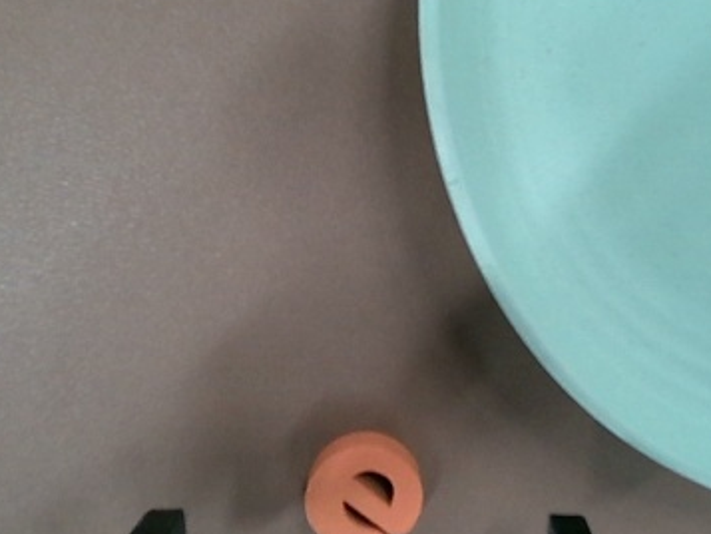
Please tell me the depth of the spot at pixel (357,481) as seen from the camera. Answer in centimetres.
Answer: 17.0cm
distance from the spot at pixel (289,174) to the spot at pixel (357,481)? Answer in centimetres.
Answer: 6.8cm
distance from camera to the spot at pixel (469,409)? Answer in centimetres.
Answer: 17.1cm
How far into the scene is the spot at pixel (566,64), counting from the camera? Answer in centimetres.
Answer: 15.3cm
how far away is the spot at pixel (46,459) from the camera in this shot
Answer in centimetres.
Answer: 17.3cm
Tell me if the spot at pixel (325,433) is nearer to the camera than 40cm. (Y/N)
Answer: Y
Depth of the spot at pixel (289,174) from the viewer? Answer in centimetres.
Answer: 16.2cm
